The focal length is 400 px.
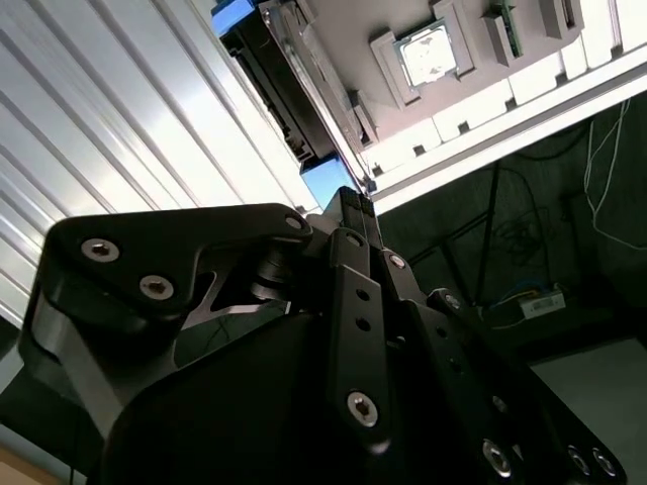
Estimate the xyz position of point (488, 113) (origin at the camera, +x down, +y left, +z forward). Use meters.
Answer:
(-0.105, -0.137, 0.327)

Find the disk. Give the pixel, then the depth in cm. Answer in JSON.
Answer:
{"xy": [288, 96], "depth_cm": 17.2}

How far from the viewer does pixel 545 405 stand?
91 millimetres

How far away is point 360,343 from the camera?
79mm

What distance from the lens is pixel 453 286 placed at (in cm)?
146.8

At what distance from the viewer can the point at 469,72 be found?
0.957ft

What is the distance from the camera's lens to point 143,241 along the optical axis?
3.16 inches

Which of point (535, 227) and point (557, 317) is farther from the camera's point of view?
point (557, 317)

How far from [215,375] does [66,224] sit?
0.131 feet

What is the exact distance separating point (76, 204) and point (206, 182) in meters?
0.132

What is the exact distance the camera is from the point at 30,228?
396mm

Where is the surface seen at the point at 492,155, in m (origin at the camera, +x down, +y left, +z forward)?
(-0.074, -0.148, 0.346)

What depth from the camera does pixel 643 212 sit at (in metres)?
1.335

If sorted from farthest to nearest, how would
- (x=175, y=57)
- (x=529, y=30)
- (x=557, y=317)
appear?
(x=557, y=317), (x=175, y=57), (x=529, y=30)

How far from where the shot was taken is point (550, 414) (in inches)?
3.48

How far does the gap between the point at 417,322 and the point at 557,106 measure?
1.026ft

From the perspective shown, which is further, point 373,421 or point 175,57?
point 175,57

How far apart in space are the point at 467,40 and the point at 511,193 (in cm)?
113.0
